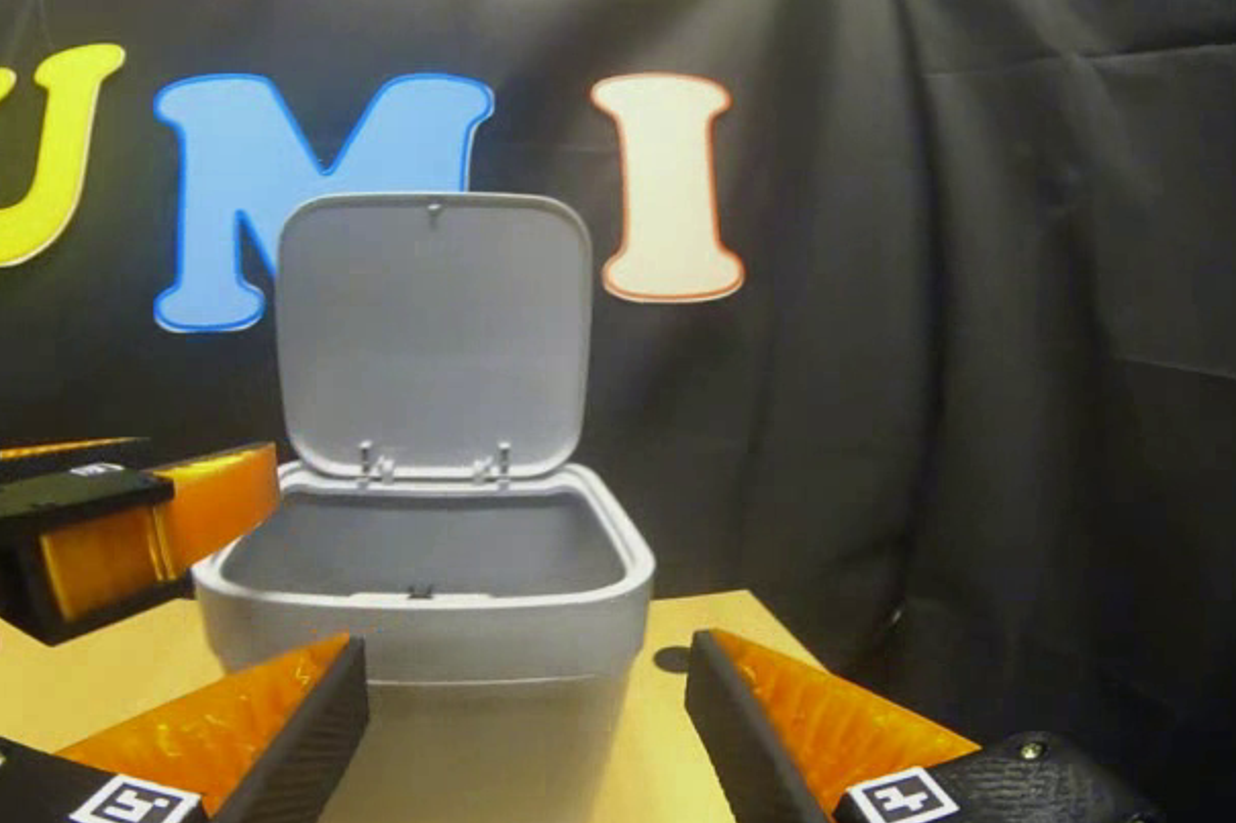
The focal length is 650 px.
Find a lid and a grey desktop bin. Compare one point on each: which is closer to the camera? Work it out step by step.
Lid: pixel (432, 280), depth: about 39.1 cm
Grey desktop bin: pixel (450, 546), depth: about 43.2 cm
Comparison: 39.1 < 43.2
Closer to the camera: lid
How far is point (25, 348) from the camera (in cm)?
56.6
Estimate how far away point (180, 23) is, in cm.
56.0
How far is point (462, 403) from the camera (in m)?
0.423
